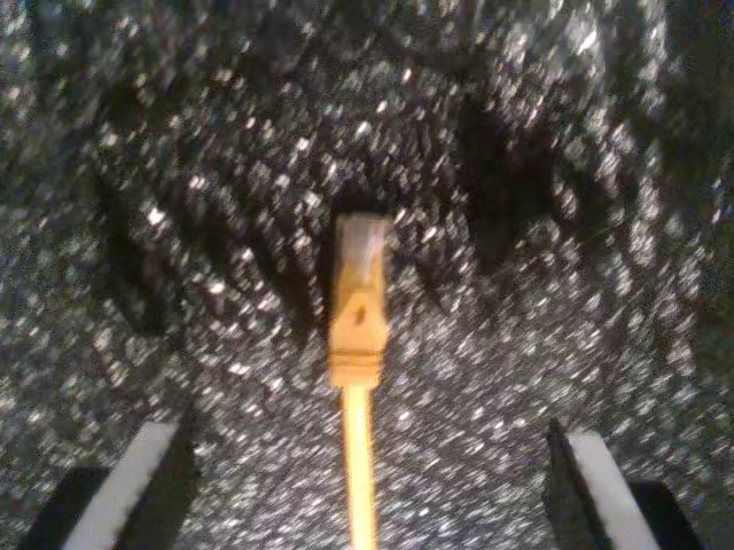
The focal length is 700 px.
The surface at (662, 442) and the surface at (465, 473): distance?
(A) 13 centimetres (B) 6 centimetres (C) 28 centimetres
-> B
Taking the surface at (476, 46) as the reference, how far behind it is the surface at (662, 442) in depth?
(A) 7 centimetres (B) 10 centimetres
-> A
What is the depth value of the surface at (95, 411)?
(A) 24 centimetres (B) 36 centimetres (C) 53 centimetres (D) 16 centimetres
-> D
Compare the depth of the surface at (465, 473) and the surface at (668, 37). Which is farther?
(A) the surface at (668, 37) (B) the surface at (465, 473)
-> B
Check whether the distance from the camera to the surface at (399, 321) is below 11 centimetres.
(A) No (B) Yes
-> A
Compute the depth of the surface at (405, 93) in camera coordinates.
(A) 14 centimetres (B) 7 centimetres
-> A
